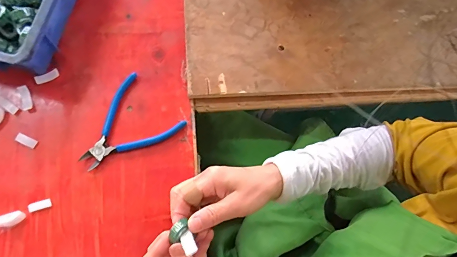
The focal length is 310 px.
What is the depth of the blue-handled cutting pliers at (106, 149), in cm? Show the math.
Edges: (79, 160), (186, 122)
Real size across the line of sight ≈ 16.6 cm
Size in pixels = √((186 - 79)² + (160 - 122)²) = 114 px
Distance = focal length × real size / size in pixels = 310 × 16.6 / 114 = 45.1 cm
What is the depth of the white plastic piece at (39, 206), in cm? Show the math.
Edges: (27, 209), (51, 201)
Real size across the line of sight ≈ 3.4 cm
Size in pixels = √((51 - 27)² + (209 - 201)²) = 25 px
Distance = focal length × real size / size in pixels = 310 × 3.4 / 25 = 42.2 cm
